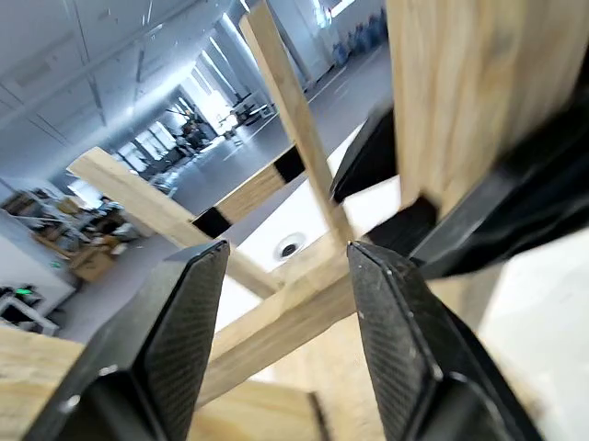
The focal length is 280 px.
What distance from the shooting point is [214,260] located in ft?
0.294

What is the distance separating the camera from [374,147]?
0.127 m

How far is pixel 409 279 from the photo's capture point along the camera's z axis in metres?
0.067

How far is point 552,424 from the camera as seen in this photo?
139 mm

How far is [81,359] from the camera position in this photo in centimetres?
5.3

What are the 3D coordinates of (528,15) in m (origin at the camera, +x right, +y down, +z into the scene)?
(0.054, -0.051, 0.063)

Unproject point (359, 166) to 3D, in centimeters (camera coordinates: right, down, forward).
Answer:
(3.0, -3.2, 13.2)

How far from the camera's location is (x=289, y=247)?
431mm

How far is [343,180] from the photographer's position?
0.448 ft

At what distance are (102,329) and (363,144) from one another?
11.8 cm

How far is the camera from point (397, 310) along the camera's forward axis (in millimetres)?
61

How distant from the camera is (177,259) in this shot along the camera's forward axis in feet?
0.253

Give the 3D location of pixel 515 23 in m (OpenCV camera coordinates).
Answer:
(0.051, -0.049, 0.064)
